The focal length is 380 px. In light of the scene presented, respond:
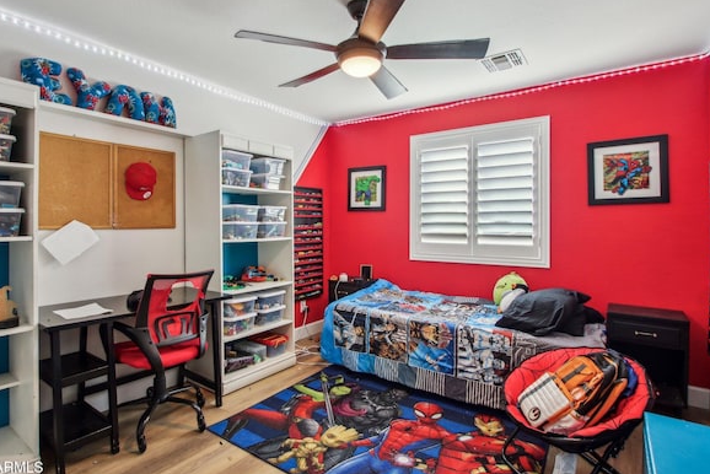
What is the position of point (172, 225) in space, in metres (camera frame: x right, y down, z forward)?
(-1.52, -0.10, 3.11)

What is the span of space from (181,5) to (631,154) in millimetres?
3410

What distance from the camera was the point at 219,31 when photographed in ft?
8.01

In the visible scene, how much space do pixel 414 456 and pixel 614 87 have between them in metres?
3.19

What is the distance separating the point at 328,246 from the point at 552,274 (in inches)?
98.8

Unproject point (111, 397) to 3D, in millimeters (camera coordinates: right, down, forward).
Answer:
(-1451, 951, 2230)

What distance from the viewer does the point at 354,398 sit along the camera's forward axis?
2.93 m

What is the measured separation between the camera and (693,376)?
286 cm

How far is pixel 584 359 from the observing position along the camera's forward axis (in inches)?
83.2

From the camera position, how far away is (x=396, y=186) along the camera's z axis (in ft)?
14.1

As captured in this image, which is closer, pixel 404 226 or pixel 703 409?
pixel 703 409

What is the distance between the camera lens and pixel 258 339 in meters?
3.51

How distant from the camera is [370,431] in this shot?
250cm

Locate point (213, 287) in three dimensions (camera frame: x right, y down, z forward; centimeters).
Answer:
(-115, 41, 304)

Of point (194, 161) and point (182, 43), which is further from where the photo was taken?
point (194, 161)

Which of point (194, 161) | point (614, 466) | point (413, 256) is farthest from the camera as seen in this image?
point (413, 256)

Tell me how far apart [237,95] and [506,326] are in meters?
3.12

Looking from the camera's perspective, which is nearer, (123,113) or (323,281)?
(123,113)

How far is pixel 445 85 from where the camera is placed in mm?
3414

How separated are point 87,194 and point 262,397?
6.44ft

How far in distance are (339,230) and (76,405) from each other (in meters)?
3.02

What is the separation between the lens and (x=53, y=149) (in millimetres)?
2436

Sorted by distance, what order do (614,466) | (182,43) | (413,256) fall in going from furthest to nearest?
1. (413,256)
2. (182,43)
3. (614,466)
